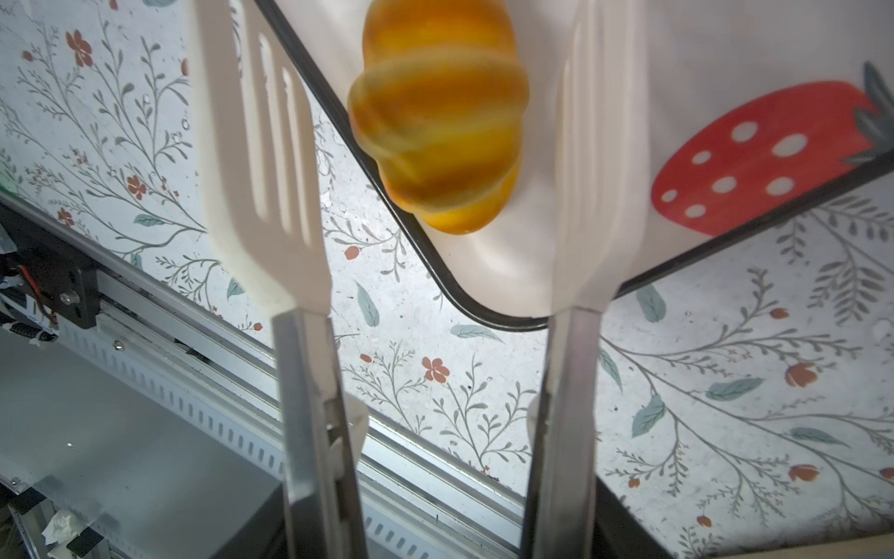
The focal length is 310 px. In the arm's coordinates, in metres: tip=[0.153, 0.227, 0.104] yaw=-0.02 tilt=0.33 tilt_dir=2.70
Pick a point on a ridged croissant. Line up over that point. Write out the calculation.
Ridged croissant: at (438, 122)
Going straight down, the gripper lands at: (483, 328)
Error right in the image: about -0.012 m
Error up in the image: about 0.088 m
Image right, in the arm's axes = (cos(yaw), sin(yaw)) = (cos(-0.02), sin(-0.02)) = (1.000, -0.020)
Image up, in the arm's axes = (-sin(yaw), cos(yaw)) = (0.020, 1.000)
Move = error right * image right + error up * image up = -0.012 * (1.000, -0.020) + 0.088 * (0.020, 1.000) = (-0.010, 0.088) m
Target = tip + move = (0.153, 0.227) + (-0.010, 0.088) = (0.143, 0.315) m
Distance to move = sqrt((-0.010)^2 + 0.088^2) = 0.089 m
Already lined up (within 0.02 m)? 0.089 >= 0.02, so no
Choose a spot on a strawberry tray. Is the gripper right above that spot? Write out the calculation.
Strawberry tray: at (725, 47)
Going straight down, the gripper lands at: (483, 328)
Error right in the image: about 0.081 m
Error up in the image: about 0.114 m
Image right, in the arm's axes = (cos(yaw), sin(yaw)) = (cos(-0.02), sin(-0.02)) = (1.000, -0.020)
Image up, in the arm's axes = (-sin(yaw), cos(yaw)) = (0.020, 1.000)
Move = error right * image right + error up * image up = 0.081 * (1.000, -0.020) + 0.114 * (0.020, 1.000) = (0.083, 0.112) m
Target = tip + move = (0.153, 0.227) + (0.083, 0.112) = (0.236, 0.339) m
Distance to move = sqrt(0.083^2 + 0.112^2) = 0.139 m
Lined up (within 0.02 m)? 0.139 >= 0.02, so no
